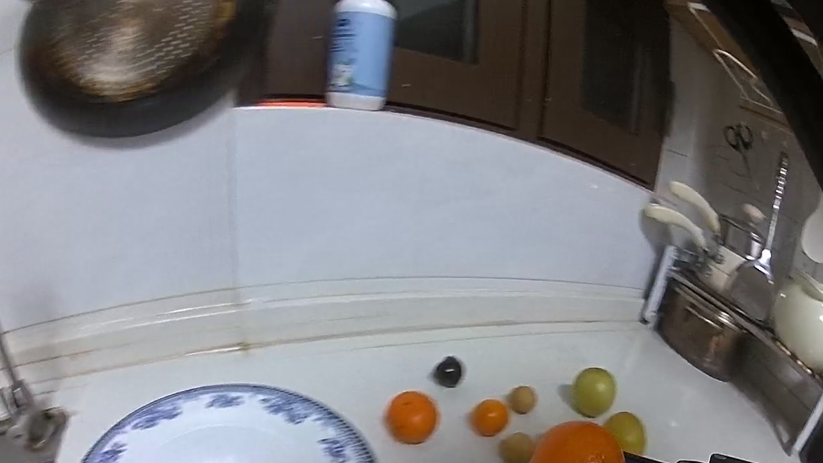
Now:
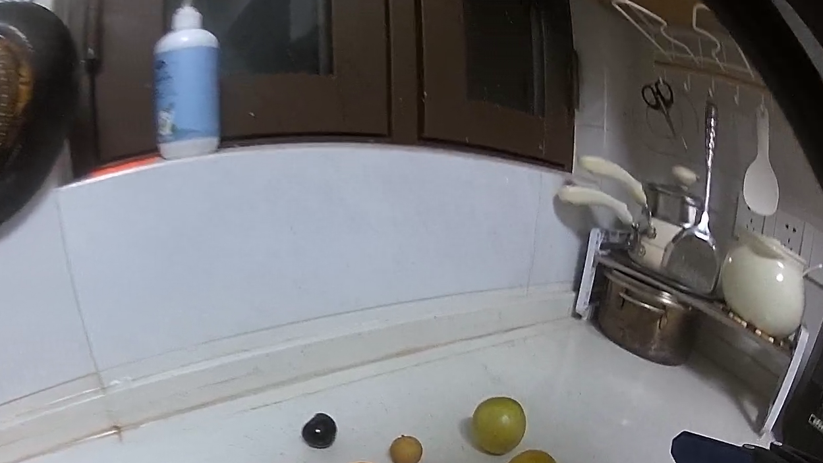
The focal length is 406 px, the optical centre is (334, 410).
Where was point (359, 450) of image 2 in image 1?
[480, 393]
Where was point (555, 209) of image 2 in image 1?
[639, 222]
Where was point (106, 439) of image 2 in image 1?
[230, 354]
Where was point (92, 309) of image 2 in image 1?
[245, 226]
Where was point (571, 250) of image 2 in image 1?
[646, 261]
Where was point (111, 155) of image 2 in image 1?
[273, 92]
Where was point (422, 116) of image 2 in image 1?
[543, 118]
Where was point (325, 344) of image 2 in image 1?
[444, 301]
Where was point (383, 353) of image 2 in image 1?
[488, 319]
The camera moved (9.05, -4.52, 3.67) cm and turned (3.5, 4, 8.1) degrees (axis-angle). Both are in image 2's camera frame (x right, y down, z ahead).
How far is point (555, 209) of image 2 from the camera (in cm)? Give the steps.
In image 1: (639, 222)
Lens distortion: too large to triangulate
Depth by eye: about 48.8 cm
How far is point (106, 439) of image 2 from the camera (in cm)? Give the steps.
In image 1: (230, 354)
Lens distortion: too large to triangulate
Depth by eye: about 36.5 cm
